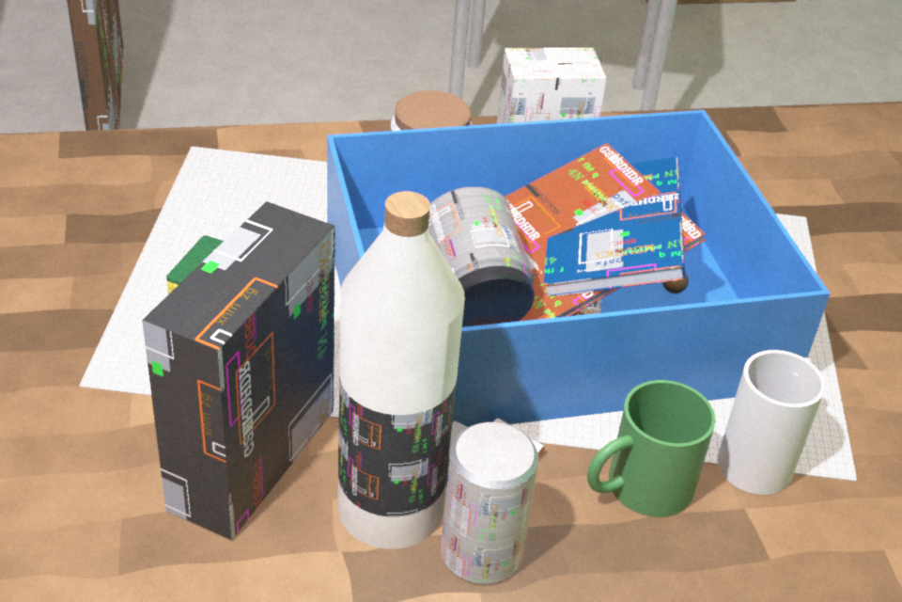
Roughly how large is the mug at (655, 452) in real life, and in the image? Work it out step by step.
Real size ≈ 11.3 cm
Edges: (628, 507), (688, 386)
Apparent size = √((688 - 628)² + (507 - 386)²) = 135 px
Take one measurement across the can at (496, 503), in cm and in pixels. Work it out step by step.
Real size ≈ 6.4 cm
Edges: (446, 498), (530, 508)
Apparent size = √((530 - 446)² + (508 - 498)²) = 85 px
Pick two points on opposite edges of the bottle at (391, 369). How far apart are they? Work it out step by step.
Real size ≈ 8.5 cm
Edges: (339, 369), (457, 371)
Apparent size = √((457 - 339)² + (371 - 369)²) = 118 px
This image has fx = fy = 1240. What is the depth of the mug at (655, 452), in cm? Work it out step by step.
Distance = focal length · real size / apparent size = 1240 · 11.3 / 135 = 103.8 cm
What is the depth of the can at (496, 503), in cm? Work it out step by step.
Distance = focal length · real size / apparent size = 1240 · 6.4 / 85 = 93.4 cm
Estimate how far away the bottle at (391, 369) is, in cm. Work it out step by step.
Distance = focal length · real size / apparent size = 1240 · 8.5 / 118 = 89.3 cm
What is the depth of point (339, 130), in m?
1.455
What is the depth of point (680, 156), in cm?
134.0
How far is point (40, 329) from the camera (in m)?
1.166
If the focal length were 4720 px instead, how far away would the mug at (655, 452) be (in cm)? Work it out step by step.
Distance = focal length · real size / apparent size = 4720 · 11.3 / 135 = 395.1 cm
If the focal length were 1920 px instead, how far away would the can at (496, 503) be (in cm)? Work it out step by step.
Distance = focal length · real size / apparent size = 1920 · 6.4 / 85 = 144.6 cm
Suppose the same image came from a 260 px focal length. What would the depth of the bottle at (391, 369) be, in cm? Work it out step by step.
Distance = focal length · real size / apparent size = 260 · 8.5 / 118 = 18.7 cm
